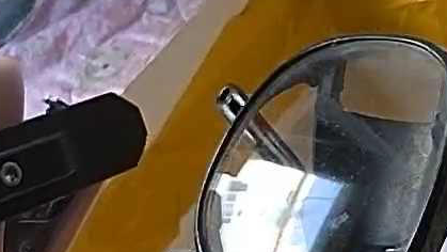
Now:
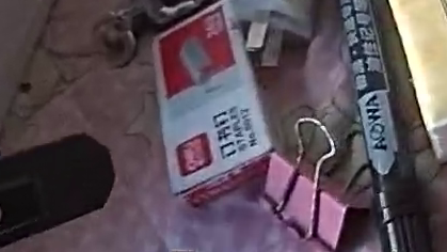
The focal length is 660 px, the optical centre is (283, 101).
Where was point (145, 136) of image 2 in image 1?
out of view
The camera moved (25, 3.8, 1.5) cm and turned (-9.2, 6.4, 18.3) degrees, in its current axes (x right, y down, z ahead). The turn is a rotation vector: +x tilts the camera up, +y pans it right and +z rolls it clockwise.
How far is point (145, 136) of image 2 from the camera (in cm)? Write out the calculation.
Match in image 1: out of view, so can't triangulate
Depth by eye ~ 24.9 cm
